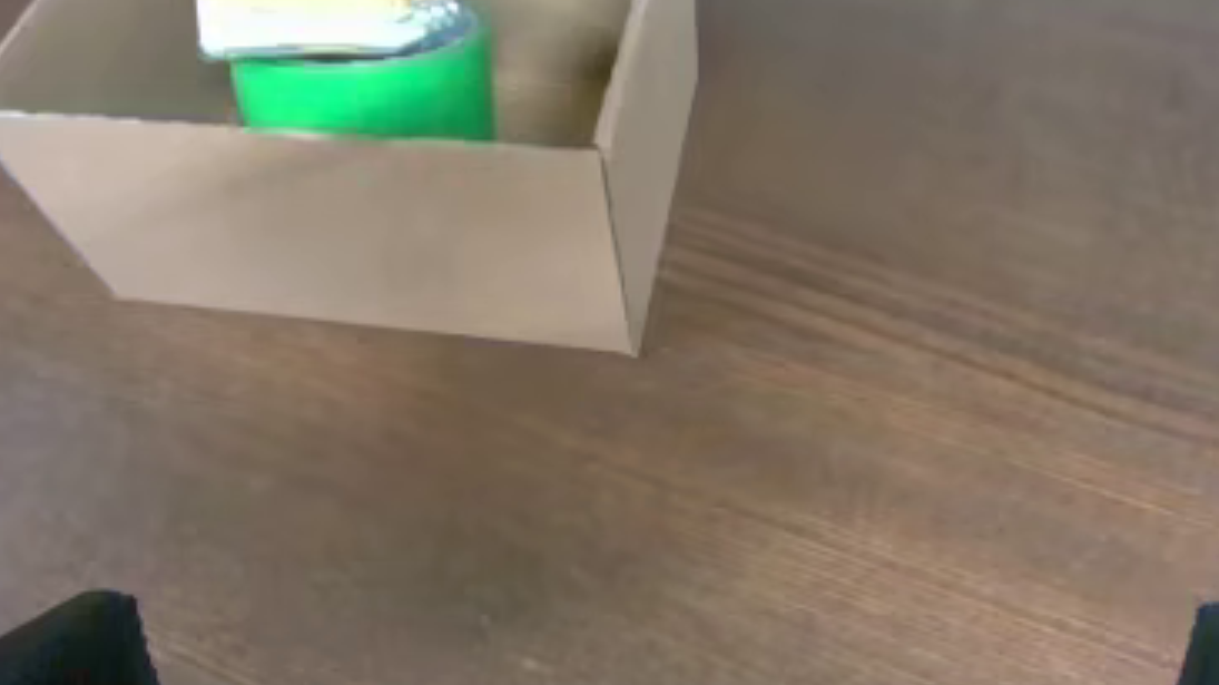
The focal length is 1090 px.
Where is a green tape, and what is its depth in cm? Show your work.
Pixel: (415, 91)
Opposite edges: (236, 93), (490, 79)
Size in pixels = √((490 − 236)² + (93 − 79)²) = 254 px
Actual size ≈ 8.2 cm
Distance = focal length × actual size ÷ size in pixels = 1090 × 8.2 ÷ 254 = 35.2 cm
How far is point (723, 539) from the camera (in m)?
0.321
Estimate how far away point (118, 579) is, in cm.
32.4
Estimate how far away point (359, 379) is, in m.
0.362
